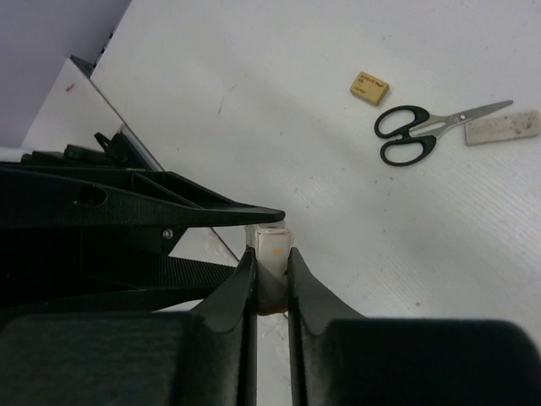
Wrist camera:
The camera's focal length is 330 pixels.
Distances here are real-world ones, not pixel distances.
- From the spot at <504, 349>, how far is the spot at <140, 110>? Tell me briefly.
- 0.537 meters or so.
- If I drew a straight line from the spot at <37, 36> to the spot at <286, 85>, how long would it be? Tell me briefly.
- Straight line: 0.420 meters.
- Which one is more in the foreground, the spot at <319, 139> or the spot at <504, 349>? Answer in a sentence.
- I'd say the spot at <504, 349>.
- Check which of the spot at <286, 85> and the spot at <37, 36> is farther from the camera. Tell me briefly.
- The spot at <37, 36>, I'd say.
- Please give distance of the spot at <319, 139> from the spot at <128, 215>. Tell me briefly.
- 0.264 meters
- I'd like the distance from the camera to the spot at <128, 215>. Answer in a sentence.
- The spot at <128, 215> sits about 0.135 meters away.
- How far off is the spot at <412, 108> from whoever took this picture? Tell me briefly.
- 0.317 meters from the camera.
